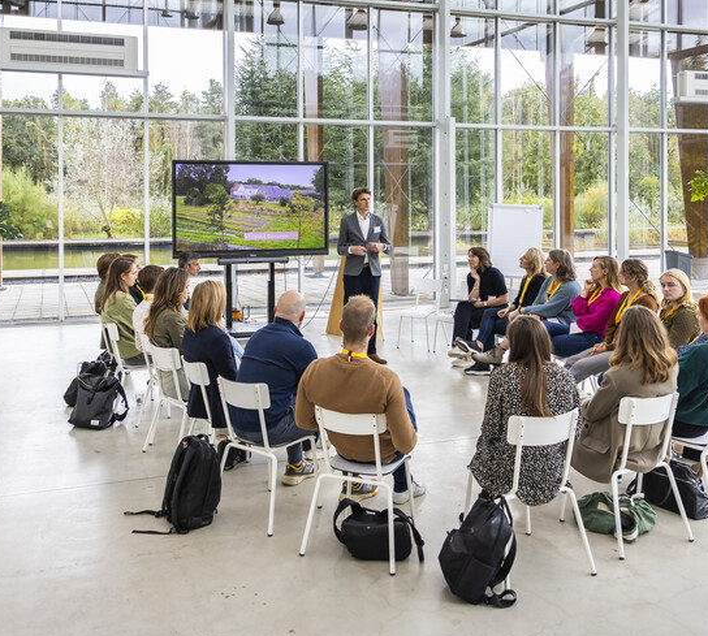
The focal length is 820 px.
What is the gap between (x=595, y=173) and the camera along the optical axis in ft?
45.3

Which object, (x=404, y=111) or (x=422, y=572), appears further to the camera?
(x=404, y=111)

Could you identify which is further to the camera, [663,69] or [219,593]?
[663,69]

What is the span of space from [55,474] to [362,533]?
2.32 meters

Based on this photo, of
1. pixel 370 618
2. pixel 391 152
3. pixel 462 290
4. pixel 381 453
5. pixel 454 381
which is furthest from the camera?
pixel 391 152

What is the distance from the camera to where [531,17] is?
44.1 feet

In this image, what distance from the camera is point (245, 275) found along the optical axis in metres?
12.3

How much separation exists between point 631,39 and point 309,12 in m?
5.56

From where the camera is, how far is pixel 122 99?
11919mm

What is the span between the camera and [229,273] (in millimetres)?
10191

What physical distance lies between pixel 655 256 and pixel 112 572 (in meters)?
12.3

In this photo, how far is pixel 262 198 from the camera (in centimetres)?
1008

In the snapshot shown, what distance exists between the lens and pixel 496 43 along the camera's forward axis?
43.7ft

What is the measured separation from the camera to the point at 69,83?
1167cm

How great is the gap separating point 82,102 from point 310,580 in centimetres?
991

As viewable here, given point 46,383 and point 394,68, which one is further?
point 394,68

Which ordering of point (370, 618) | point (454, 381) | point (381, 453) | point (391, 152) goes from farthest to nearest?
point (391, 152)
point (454, 381)
point (381, 453)
point (370, 618)

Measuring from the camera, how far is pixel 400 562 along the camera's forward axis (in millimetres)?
3749

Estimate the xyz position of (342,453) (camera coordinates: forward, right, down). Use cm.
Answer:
(391, -5, 64)

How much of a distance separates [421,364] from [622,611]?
5.50m

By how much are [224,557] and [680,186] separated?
1254cm

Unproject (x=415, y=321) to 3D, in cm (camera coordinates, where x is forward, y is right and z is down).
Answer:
(1239, 93, 6)

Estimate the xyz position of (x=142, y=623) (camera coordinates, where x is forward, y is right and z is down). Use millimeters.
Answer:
(3172, -819, 1185)
